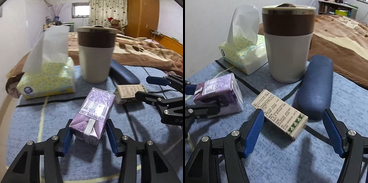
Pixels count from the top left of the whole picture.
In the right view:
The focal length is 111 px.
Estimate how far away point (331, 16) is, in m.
1.001
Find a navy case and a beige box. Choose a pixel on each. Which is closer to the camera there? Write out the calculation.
Navy case: pixel (316, 87), depth ≈ 18.0 cm
Beige box: pixel (279, 112), depth ≈ 13.4 cm
Compare the depths: 13.4 < 18.0
Closer to the camera: beige box
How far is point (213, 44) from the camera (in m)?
0.857
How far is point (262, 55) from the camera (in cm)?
23.1
